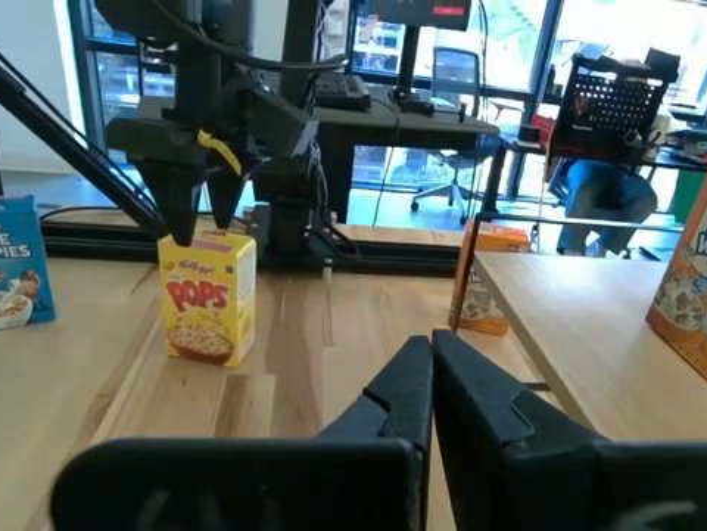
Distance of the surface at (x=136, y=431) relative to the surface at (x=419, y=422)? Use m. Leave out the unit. 0.387
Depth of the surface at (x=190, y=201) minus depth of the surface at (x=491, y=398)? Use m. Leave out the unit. 0.306
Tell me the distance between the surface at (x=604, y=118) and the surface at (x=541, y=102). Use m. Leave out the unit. 1.447
